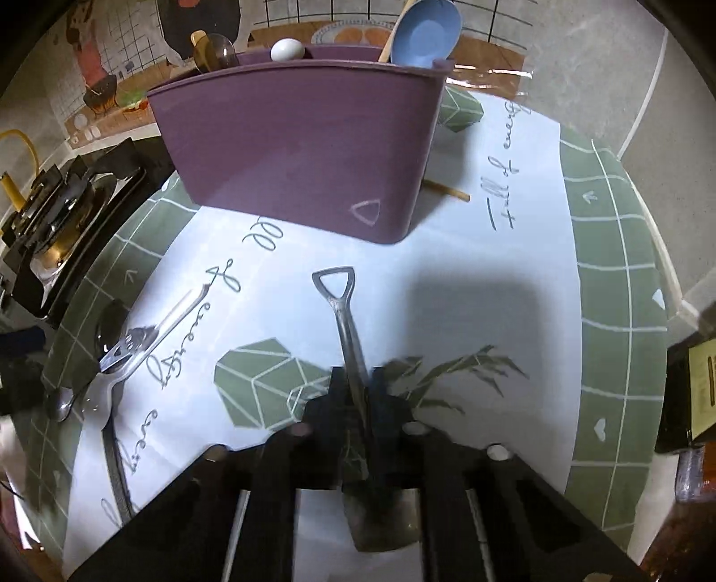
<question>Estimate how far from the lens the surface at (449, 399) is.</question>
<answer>Looking through the camera, the surface at (449, 399) is about 12.4 cm away.</answer>
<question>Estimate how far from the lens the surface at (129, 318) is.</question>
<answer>Looking through the camera, the surface at (129, 318) is about 14.2 cm away.</answer>
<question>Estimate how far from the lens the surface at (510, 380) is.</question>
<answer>Looking through the camera, the surface at (510, 380) is about 12.7 cm away.</answer>
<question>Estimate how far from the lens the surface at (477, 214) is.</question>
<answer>Looking through the camera, the surface at (477, 214) is about 18.2 cm away.</answer>
